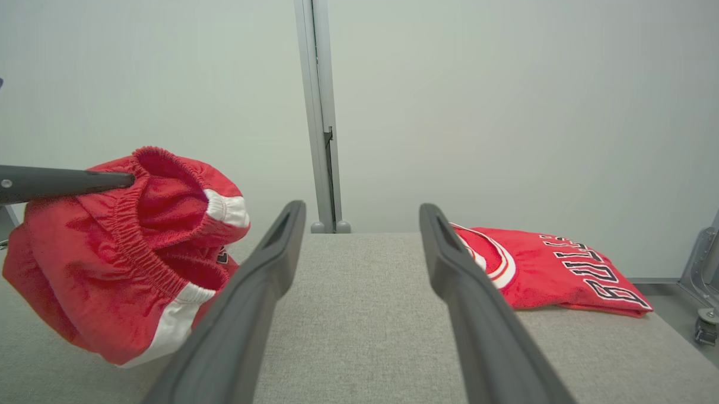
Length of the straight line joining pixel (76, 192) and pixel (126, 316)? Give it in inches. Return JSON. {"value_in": 3}
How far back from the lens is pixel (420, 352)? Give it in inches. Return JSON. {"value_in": 11}
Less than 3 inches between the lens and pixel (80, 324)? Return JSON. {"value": false}
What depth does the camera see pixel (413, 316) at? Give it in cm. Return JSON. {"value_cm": 31}
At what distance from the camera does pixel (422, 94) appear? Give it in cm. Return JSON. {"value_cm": 64}
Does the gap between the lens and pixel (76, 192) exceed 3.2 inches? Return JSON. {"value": true}
